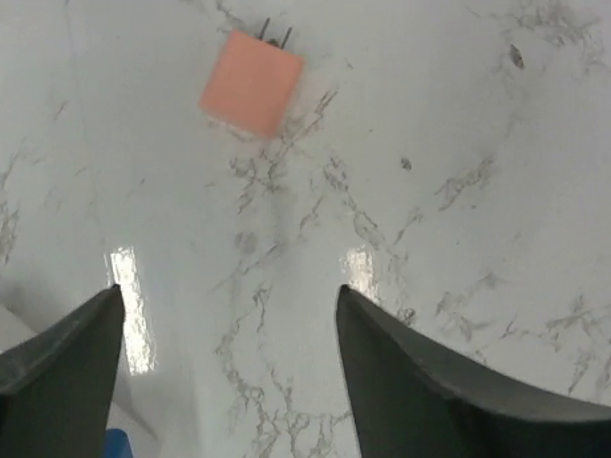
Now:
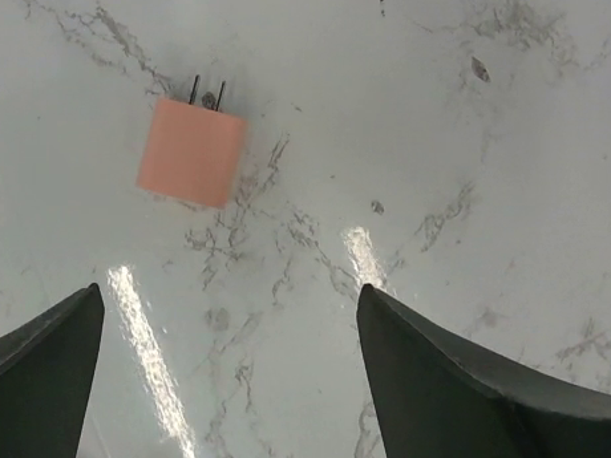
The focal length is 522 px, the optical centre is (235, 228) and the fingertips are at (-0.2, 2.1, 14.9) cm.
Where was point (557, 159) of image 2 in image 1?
[572, 148]
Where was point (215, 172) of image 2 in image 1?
[268, 107]
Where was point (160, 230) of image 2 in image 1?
[208, 153]
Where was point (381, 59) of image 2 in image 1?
[431, 33]
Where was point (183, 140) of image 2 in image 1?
[249, 69]
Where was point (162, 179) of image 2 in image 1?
[220, 106]
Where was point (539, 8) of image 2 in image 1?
[577, 11]
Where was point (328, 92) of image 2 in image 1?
[379, 55]
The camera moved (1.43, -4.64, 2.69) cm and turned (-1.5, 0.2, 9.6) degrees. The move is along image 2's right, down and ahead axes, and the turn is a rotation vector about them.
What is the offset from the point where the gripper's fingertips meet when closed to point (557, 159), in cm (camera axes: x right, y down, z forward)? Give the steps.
Match in image 1: (572, 148)
Lens distortion: small
Without the rotation = (572, 148) rotated by (1.5, -0.2, -9.6) degrees = (552, 79)
Disparity in y = 79 − 159 = -80 px
Pixels from centre = 79 − 228 = -149 px
Depth = (focal length × move down − pixels from centre × move ahead) / disparity = (522 × (-4.64) − (-149) × 2.69) / (-80) = (-2422.08 − (-400.81)) / (-80) = -2021.27 / (-80) = 25.3 cm
Right of the camera ≈ 15.8 cm
Down from the camera ≈ -3.3 cm
Offset = (right, down, depth) − fingertips = (15.8, -3.3, 25.3) − (-0.2, 2.1, 14.9) = (16.0, -5.4, 10.4) cm
Between the fingers? no
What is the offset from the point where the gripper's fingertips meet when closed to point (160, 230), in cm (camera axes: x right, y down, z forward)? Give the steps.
Match in image 1: (208, 153)
Lens distortion: small
Without the rotation = (208, 153) rotated by (1.5, -0.2, -9.6) degrees = (193, 145)
Disparity in y = 145 − 230 = -85 px
Pixels from centre = 145 − 228 = -83 px
Depth = (focal length × move down − pixels from centre × move ahead) / disparity = (522 × (-4.64) − (-83) × 2.69) / (-85) = (-2422.08 − (-223.27)) / (-85) = -2198.81 / (-85) = 25.9 cm
Right of the camera = (x − centre x) × depth / focal length = (160 − 235) × 25.9 / 522 = -3.7 cm
Down from the camera = (y − centre y) × depth / focal length = (230 − 228) × 25.9 / 522 = 0.1 cm
Offset = (right, down, depth) − fingertips = (-3.7, 0.1, 25.9) − (-0.2, 2.1, 14.9) = (-3.5, -2.0, 11.0) cm
Between the fingers? no
